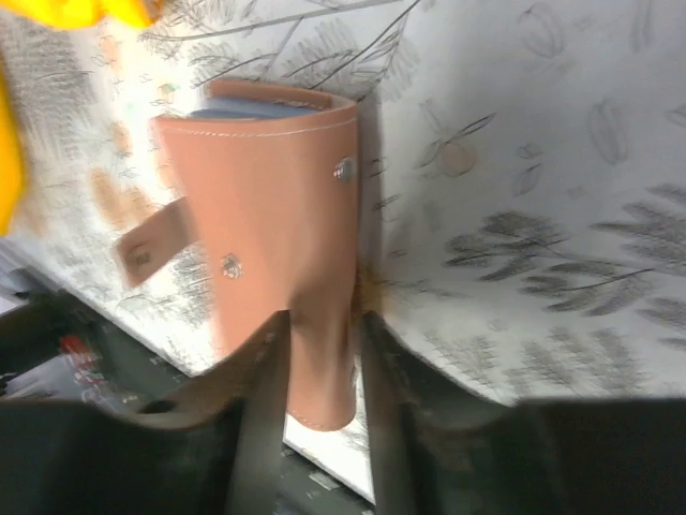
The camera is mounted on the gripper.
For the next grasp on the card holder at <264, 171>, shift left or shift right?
Left.
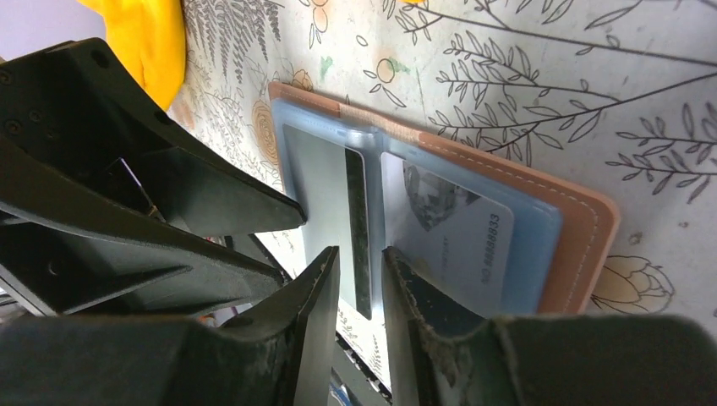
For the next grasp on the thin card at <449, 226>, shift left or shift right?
Right.
